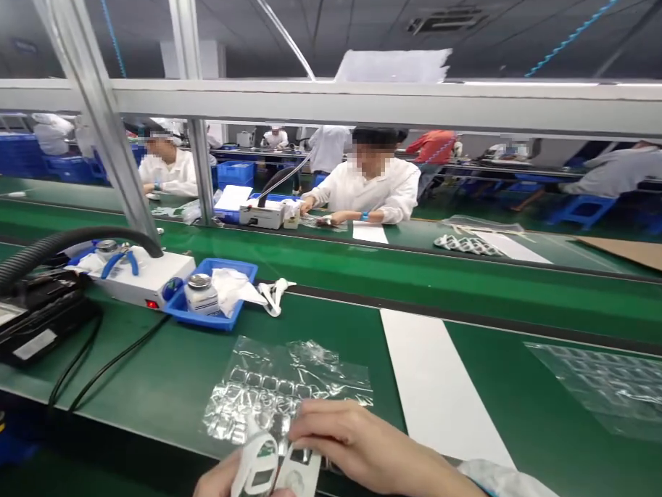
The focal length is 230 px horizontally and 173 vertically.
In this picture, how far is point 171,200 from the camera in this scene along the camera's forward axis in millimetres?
1008

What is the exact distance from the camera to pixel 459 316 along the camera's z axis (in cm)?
60.4

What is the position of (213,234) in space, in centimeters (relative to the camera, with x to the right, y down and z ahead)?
(-46.9, -7.8, 82.5)

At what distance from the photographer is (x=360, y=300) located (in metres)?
0.58

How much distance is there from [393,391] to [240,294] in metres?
0.32

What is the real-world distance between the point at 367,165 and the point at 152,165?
1.12 meters

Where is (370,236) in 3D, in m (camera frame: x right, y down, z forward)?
(0.138, -0.062, 0.967)

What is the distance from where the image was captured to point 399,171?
1.12m

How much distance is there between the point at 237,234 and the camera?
0.84 meters

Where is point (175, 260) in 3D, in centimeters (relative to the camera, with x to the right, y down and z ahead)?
(-32.3, 3.6, 40.6)

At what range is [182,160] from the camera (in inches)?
40.99

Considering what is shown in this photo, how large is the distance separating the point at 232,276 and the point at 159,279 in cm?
16.8

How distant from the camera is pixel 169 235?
112.5 cm

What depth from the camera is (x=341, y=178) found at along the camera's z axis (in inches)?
45.65

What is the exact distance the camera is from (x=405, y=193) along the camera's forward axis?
1088mm

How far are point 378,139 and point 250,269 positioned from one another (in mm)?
805
